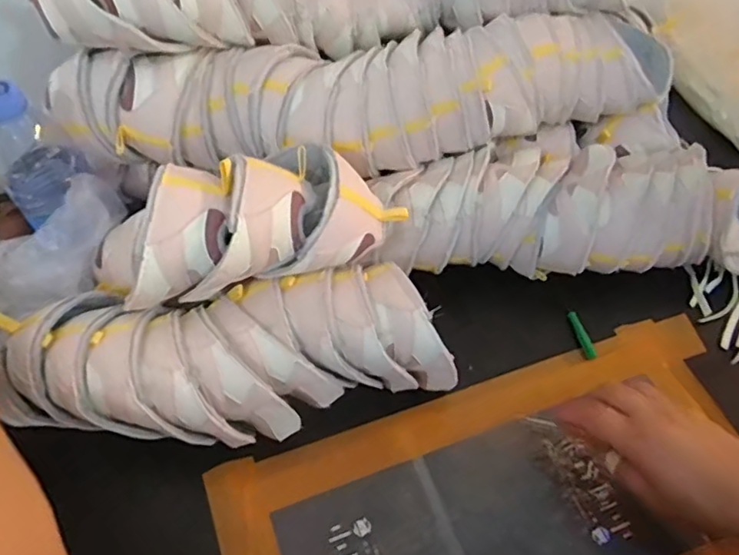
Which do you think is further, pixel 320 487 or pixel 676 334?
pixel 676 334

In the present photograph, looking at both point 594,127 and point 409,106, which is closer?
point 409,106

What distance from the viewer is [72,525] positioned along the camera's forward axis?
49.6cm

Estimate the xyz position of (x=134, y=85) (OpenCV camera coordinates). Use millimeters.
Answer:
(-197, -161, 482)

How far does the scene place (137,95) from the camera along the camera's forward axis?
48.2 cm

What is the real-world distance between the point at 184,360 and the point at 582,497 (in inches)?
13.19

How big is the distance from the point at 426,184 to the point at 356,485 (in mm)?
264

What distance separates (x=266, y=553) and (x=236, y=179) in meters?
0.284

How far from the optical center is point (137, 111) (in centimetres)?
48.5

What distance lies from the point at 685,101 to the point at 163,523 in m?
0.808

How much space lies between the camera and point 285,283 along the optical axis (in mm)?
448

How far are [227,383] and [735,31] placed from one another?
0.748m

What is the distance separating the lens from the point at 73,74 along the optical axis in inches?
19.05

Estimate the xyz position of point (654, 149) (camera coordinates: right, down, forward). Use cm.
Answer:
(30.7, -13.7, 61.6)

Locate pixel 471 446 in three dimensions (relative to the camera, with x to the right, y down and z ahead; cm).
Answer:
(8.5, 14.2, 48.1)

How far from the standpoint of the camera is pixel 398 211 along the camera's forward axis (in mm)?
451

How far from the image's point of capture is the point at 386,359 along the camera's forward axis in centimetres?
43.8

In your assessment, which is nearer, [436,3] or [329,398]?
[329,398]

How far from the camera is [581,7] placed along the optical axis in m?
0.571

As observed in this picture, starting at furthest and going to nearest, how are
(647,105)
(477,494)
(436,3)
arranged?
(647,105)
(436,3)
(477,494)

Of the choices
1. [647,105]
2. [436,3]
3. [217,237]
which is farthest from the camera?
[647,105]

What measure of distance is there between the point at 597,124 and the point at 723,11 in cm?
29.1

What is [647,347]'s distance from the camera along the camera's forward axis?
1.790 ft
